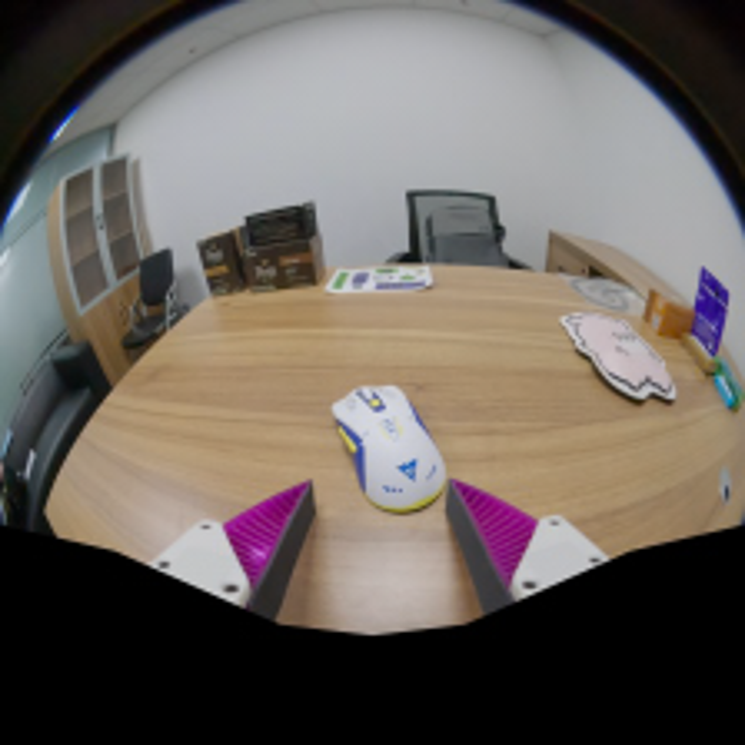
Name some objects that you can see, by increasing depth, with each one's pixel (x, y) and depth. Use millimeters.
1. white computer mouse: [400, 467], 191 mm
2. brown cardboard box: [291, 264], 528 mm
3. brown cardboard box: [221, 261], 544 mm
4. white paper sheet: [390, 277], 555 mm
5. wooden cabinet: [567, 251], 976 mm
6. black chair: [444, 224], 1066 mm
7. black chair: [157, 307], 1722 mm

